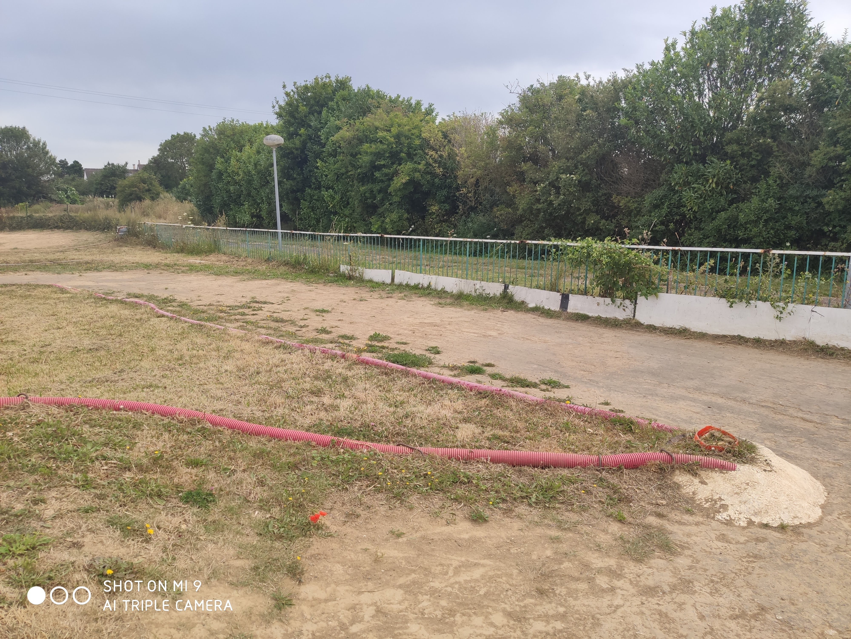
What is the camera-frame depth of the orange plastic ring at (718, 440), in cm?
385.8
